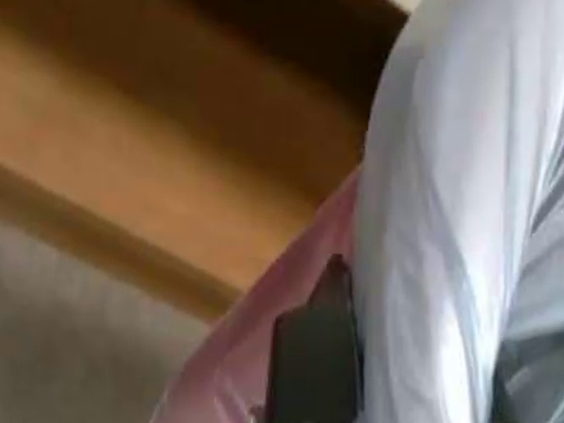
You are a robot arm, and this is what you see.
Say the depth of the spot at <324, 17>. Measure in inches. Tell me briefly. 25.1 inches or so.
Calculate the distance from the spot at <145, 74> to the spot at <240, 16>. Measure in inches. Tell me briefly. Roughly 4.6 inches.
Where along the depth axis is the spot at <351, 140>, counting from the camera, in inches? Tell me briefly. It's roughly 22.9 inches from the lens.
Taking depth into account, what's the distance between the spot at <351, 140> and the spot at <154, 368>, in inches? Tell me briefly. Estimated: 9.4 inches.
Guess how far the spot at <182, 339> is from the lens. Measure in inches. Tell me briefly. Somewhere near 19.3 inches.
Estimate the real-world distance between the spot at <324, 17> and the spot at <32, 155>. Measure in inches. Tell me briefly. Around 12.6 inches, point to point.
